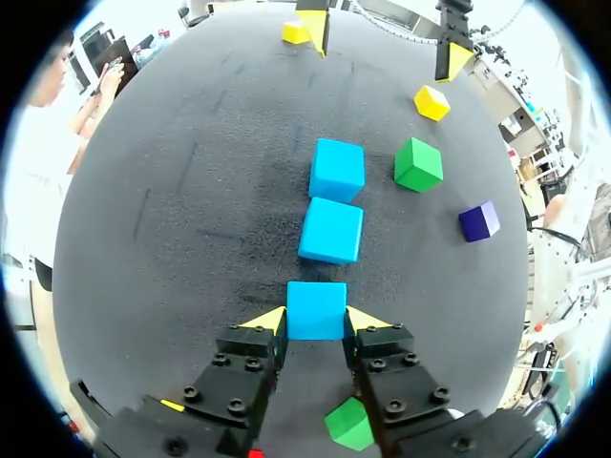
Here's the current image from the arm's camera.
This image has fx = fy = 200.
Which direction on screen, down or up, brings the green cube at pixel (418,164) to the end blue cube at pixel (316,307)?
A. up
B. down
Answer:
B
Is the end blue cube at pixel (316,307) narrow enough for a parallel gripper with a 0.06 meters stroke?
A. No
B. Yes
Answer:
B
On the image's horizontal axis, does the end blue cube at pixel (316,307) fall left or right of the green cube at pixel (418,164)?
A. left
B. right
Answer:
A
